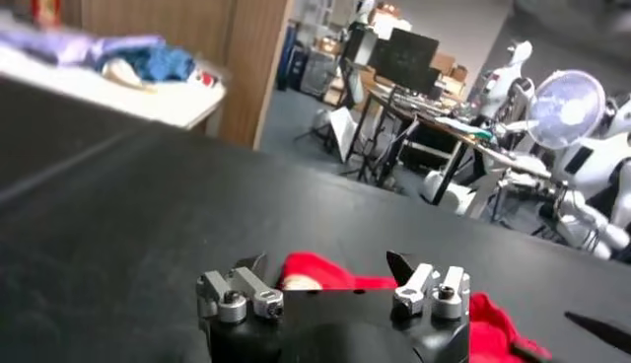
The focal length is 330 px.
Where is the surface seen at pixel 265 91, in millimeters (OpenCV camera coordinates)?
(-150, -271, 961)

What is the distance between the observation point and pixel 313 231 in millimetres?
416

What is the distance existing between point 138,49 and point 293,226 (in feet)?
1.99

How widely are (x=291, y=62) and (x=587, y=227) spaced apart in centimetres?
593.2

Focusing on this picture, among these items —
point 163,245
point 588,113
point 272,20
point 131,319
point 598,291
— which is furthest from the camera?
point 588,113

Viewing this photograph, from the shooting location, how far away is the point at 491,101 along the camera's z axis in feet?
8.87

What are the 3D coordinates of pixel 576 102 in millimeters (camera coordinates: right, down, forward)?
(1205, -373, 1484)

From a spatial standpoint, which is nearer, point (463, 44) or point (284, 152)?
point (284, 152)

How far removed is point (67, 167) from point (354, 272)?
13.58 inches

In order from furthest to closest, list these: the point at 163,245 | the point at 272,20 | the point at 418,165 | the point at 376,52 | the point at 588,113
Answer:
the point at 418,165 > the point at 376,52 > the point at 588,113 > the point at 272,20 > the point at 163,245

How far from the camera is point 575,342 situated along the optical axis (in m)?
0.39

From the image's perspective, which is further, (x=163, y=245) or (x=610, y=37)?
(x=610, y=37)

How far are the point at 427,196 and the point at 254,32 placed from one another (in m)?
2.52

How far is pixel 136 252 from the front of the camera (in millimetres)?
286

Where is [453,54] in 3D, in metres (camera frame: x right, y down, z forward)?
(2.869, -2.679, 6.743)

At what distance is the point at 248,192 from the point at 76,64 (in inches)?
21.53

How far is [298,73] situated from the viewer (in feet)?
20.93

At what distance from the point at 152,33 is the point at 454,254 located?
125.8cm

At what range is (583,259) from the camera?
64.5cm

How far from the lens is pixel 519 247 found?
59.8 cm

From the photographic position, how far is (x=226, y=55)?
1279 millimetres

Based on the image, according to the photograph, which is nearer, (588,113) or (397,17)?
(588,113)

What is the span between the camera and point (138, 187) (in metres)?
0.37
